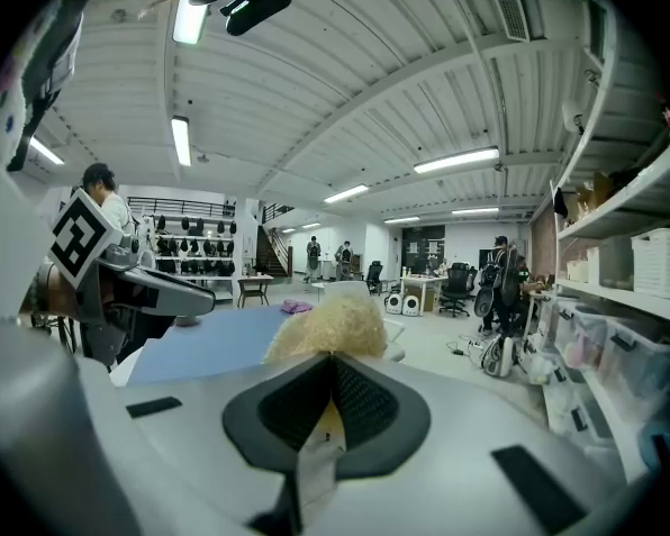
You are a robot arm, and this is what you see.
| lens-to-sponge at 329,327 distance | 0.12 m |
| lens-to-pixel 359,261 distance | 4.78 m |
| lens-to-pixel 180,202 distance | 3.03 m |
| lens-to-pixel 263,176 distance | 3.28 m |
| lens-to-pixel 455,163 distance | 1.78 m |
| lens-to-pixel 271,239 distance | 4.91 m |
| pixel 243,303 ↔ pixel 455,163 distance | 4.18 m |
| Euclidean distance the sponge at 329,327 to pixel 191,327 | 0.71 m |
